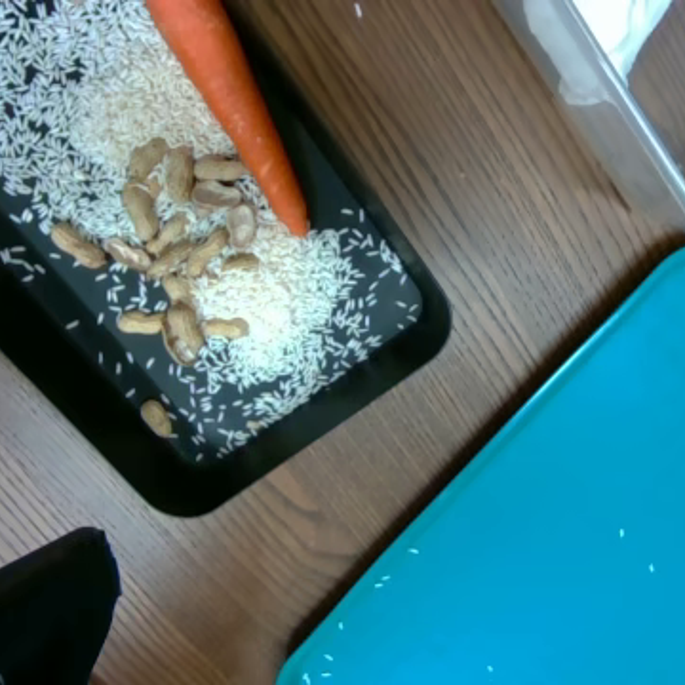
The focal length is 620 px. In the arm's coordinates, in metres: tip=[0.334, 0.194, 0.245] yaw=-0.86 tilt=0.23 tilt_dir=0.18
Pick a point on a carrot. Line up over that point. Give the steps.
Carrot: pixel (215, 65)
Going straight down, the gripper lands at: (356, 286)
Offset right in the picture ~ -0.062 m
Offset up in the picture ~ 0.106 m
Picture right, in the arm's axes = (cos(yaw), sin(yaw)) = (cos(-0.86), sin(-0.86)) = (0.652, -0.758)
Picture up, in the arm's axes = (-sin(yaw), cos(yaw)) = (0.758, 0.652)
Move = offset right * picture right + offset up * picture up = -0.062 * (0.652, -0.758) + 0.106 * (0.758, 0.652) = (0.040, 0.116) m
Goal = tip + move = (0.334, 0.194) + (0.040, 0.116) = (0.374, 0.310) m
Distance to move = sqrt(0.040**2 + 0.116**2) = 0.123 m
Lined up to begin with (within 0.02 m)? 0.123 >= 0.02, so no
